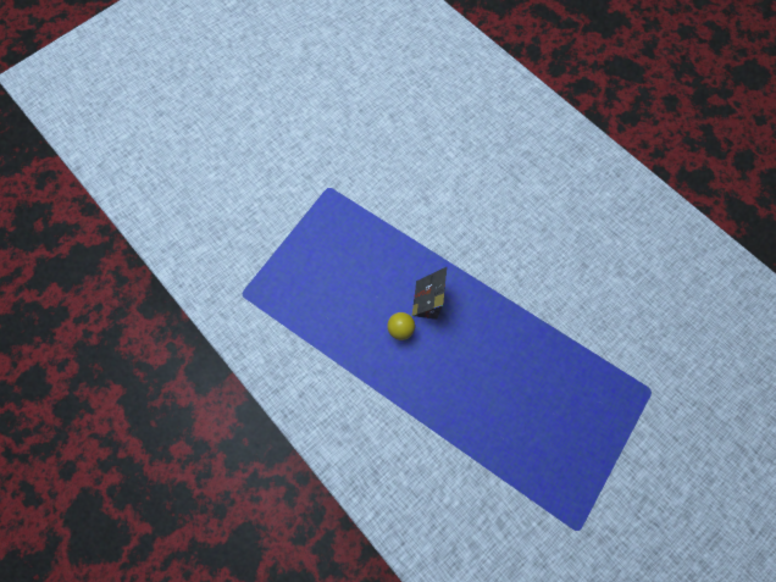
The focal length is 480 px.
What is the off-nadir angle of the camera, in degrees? 17
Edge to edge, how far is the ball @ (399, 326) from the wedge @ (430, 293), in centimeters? 1.0
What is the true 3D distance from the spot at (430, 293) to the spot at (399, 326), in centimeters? 6.3
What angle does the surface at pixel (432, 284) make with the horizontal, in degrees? 64
